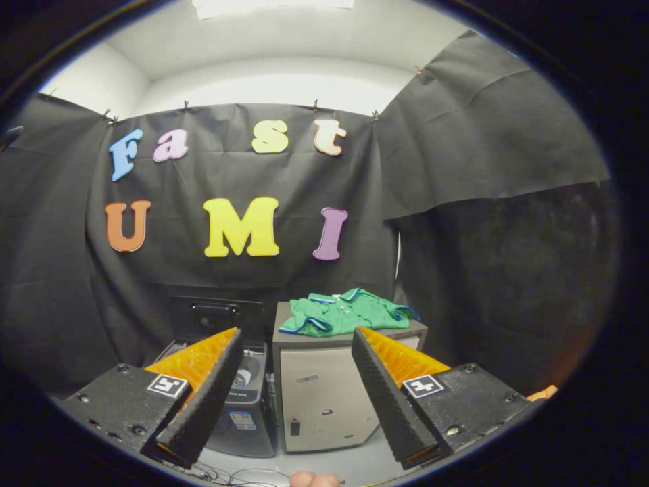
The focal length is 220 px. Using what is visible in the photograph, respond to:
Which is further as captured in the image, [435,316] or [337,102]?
[337,102]

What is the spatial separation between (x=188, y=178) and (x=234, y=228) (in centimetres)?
40.1

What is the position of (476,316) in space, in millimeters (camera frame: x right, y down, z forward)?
(543, 284, 580)

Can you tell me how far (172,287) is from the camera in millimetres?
889

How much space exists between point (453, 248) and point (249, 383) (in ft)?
2.820

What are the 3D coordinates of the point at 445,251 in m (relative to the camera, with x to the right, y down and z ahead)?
(0.473, 0.036, 0.756)

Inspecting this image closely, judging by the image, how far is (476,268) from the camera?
1.962 ft

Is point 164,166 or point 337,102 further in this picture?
point 337,102

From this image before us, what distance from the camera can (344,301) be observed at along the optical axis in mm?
676

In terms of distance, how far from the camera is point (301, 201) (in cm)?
103.9

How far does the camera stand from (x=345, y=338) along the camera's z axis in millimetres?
459

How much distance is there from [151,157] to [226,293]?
98.8 cm

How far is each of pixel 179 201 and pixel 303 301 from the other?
0.820 m

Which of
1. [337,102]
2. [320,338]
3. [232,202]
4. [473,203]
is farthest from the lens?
[337,102]

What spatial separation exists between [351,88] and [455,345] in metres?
1.790

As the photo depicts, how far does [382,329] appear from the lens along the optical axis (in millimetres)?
494

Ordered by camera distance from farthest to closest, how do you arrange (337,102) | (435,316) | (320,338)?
(337,102) → (435,316) → (320,338)

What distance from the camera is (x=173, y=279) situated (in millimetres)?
891

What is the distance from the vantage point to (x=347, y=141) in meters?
1.108

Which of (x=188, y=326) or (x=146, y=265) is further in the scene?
(x=146, y=265)

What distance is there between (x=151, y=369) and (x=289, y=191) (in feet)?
3.369

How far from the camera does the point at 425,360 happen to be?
92 millimetres

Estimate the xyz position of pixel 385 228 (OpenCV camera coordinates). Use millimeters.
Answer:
(306, -88, 1068)
